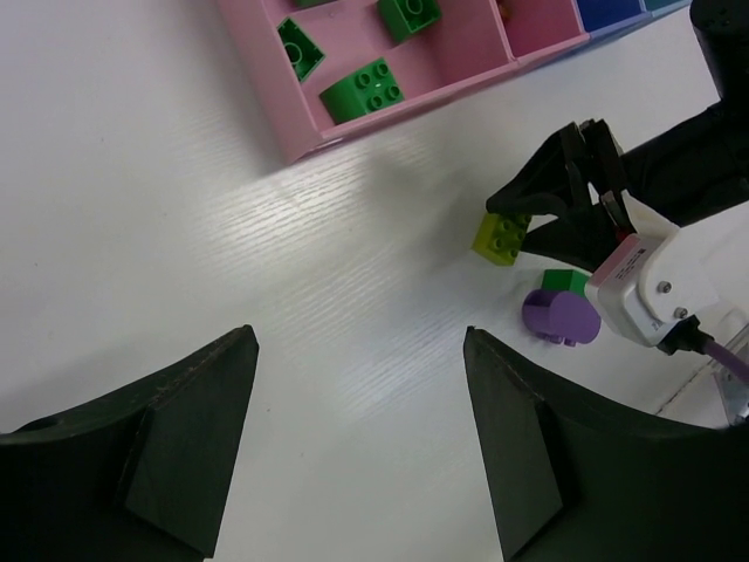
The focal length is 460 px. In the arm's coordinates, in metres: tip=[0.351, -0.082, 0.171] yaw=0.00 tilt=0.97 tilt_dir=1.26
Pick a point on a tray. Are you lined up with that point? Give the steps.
Tray: at (350, 124)
Going straight down, the gripper lands at: (265, 317)
Error right in the image ≈ 0.032 m
Error up in the image ≈ 0.106 m
Image right, in the arm's axes = (cos(yaw), sin(yaw)) = (cos(0.00), sin(0.00)) = (1.000, 0.000)
Image up, in the arm's axes = (-sin(yaw), cos(yaw)) = (0.000, 1.000)
Move = error right × image right + error up × image up = 0.032 × (1.000, 0.000) + 0.106 × (0.000, 1.000) = (0.032, 0.106) m
Target = tip + move = (0.351, -0.082) + (0.032, 0.106) = (0.383, 0.024) m
Distance to move = √(0.032² + 0.106²) = 0.111 m
Lined up (within 0.02 m)? 0.111 ≥ 0.02, so no
